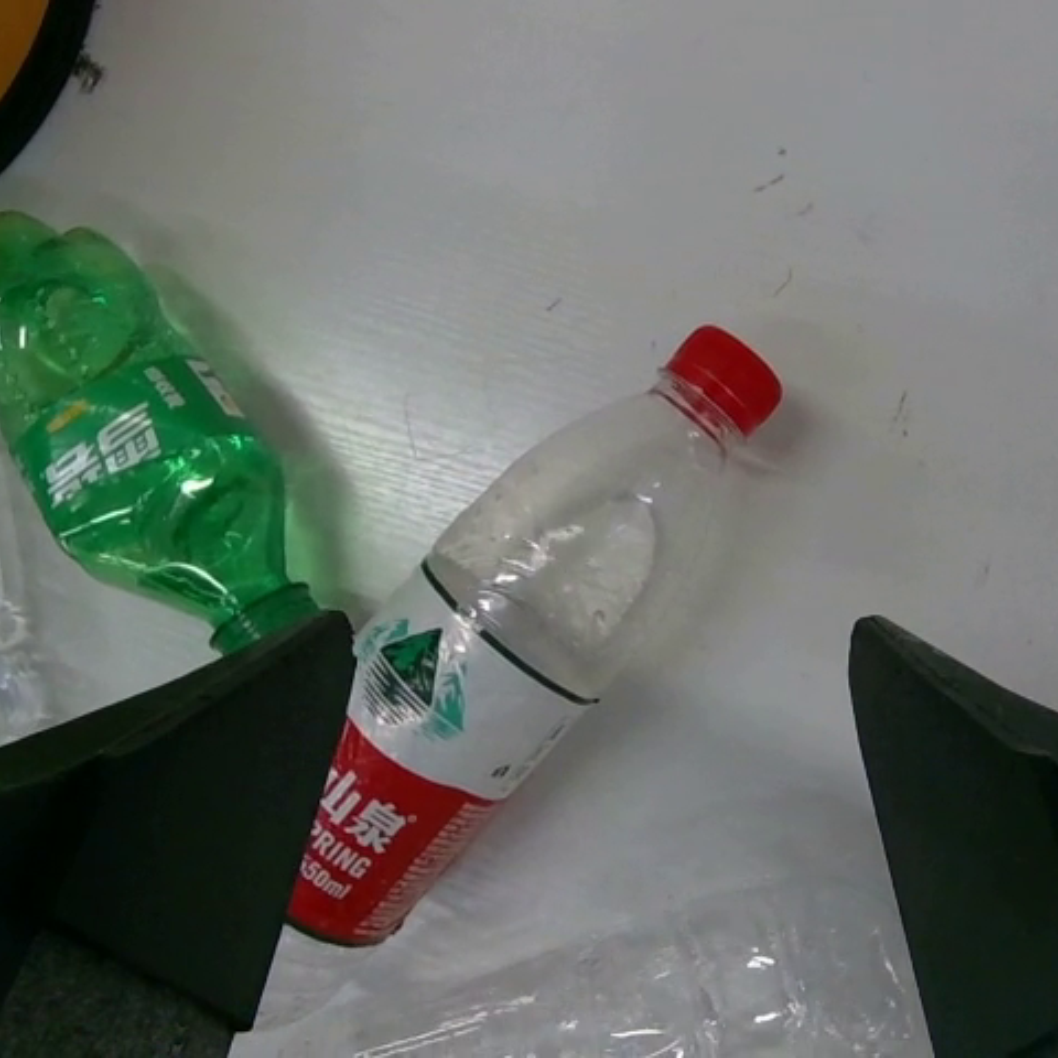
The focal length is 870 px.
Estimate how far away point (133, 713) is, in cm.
9.7
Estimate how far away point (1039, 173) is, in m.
0.275
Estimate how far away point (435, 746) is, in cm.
21.3
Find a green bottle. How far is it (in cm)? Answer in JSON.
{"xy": [153, 479], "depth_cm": 23.8}
